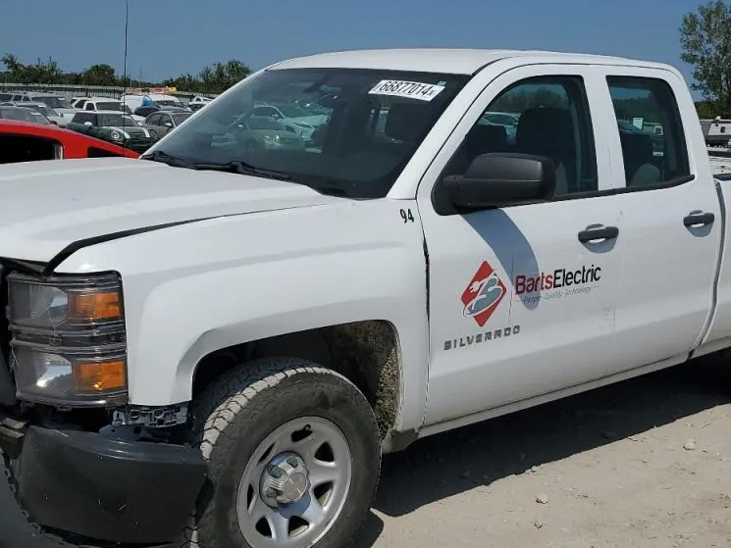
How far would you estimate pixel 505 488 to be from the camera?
486 cm

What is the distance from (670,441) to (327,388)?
279 cm

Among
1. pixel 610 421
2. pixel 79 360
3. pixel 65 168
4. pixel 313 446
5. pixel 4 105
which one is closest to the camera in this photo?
pixel 79 360

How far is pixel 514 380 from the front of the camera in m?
4.42

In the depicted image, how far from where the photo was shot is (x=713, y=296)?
213 inches

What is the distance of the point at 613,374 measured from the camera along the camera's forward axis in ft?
16.4

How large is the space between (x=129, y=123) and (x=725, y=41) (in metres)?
35.9

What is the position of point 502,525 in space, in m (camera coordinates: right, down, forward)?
(0.59, 1.09, 4.44)

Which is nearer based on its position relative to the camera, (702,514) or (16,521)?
(16,521)

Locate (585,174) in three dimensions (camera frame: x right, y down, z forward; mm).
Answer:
(985, -446, 4725)

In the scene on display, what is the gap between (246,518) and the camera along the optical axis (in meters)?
3.52

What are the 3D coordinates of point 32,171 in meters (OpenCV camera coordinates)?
(-1.36, -0.42, 4.28)

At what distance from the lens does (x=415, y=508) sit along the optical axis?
4587mm

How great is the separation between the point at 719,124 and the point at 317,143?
39371mm

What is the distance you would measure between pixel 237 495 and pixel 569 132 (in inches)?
91.4

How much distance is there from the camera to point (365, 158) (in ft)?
13.8

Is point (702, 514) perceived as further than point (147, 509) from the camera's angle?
Yes

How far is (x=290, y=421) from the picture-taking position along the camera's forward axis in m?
3.55

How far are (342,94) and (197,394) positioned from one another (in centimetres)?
171

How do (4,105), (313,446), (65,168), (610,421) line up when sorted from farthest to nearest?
(4,105) > (610,421) > (65,168) > (313,446)

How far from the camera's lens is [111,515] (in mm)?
3089

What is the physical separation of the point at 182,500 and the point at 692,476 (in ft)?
9.81

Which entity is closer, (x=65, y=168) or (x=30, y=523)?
(x=30, y=523)
